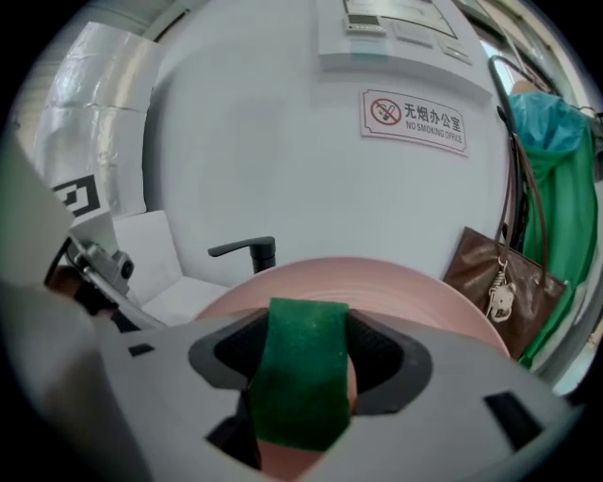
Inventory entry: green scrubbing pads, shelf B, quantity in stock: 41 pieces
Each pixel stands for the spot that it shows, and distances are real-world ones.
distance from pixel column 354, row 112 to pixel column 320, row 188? 17.7 cm
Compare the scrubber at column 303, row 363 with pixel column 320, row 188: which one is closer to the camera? The scrubber at column 303, row 363
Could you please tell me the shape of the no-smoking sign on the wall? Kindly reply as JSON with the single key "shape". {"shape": "rectangle"}
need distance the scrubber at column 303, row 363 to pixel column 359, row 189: 28.2 cm
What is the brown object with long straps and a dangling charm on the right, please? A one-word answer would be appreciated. Bag
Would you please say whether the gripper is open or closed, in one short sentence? The gripper is closed around a green object.
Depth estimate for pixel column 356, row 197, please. 26.7 cm
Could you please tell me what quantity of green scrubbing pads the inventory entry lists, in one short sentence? The entry lists 41 pieces in stock.
